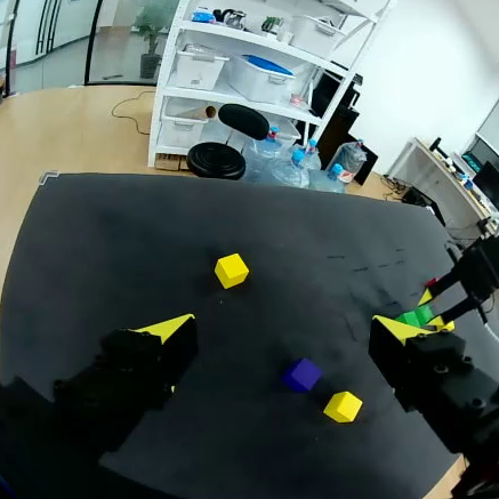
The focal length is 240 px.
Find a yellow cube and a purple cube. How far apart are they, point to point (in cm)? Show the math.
Yellow cube: at (232, 271), depth ~ 29.1 cm
Purple cube: at (303, 373), depth ~ 23.3 cm
Gap in the image plane ~ 13.8 cm
Depth gap = 29.1 - 23.3 = 5.8 cm
Straight-line distance = sqrt(gap in the image plane**2 + depth gap**2) = sqrt(13.8**2 + 5.8**2) = 15.0 cm
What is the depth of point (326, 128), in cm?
178.3
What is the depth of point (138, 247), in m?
0.284
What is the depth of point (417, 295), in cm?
45.2
